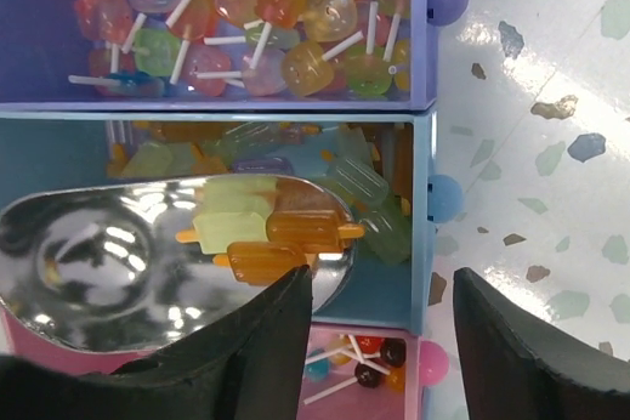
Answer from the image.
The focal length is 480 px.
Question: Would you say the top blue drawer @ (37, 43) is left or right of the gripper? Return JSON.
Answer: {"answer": "left"}

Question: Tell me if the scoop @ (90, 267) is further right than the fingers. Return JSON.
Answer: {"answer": false}

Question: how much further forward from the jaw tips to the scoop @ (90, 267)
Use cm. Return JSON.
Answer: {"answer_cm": 0.9}

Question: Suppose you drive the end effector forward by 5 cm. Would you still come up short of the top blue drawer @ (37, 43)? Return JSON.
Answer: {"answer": true}

